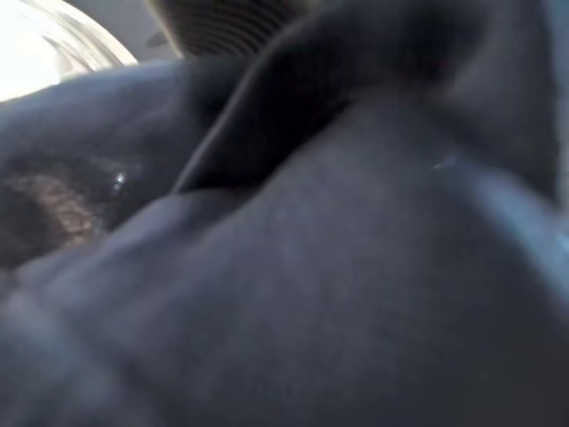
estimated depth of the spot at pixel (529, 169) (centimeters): 6
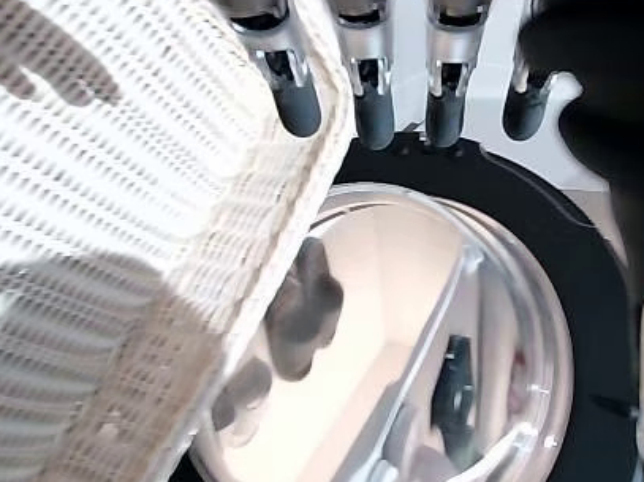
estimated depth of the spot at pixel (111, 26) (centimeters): 28
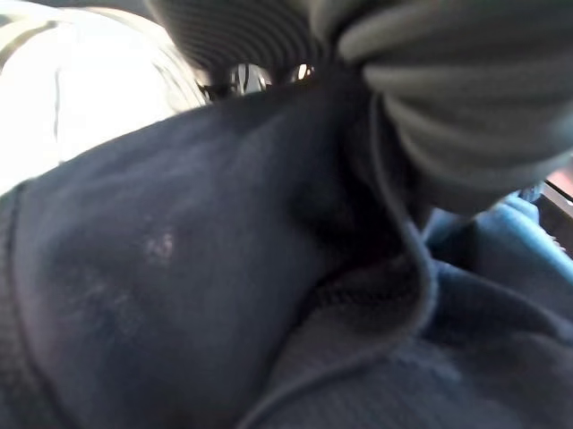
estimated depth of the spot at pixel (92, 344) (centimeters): 6
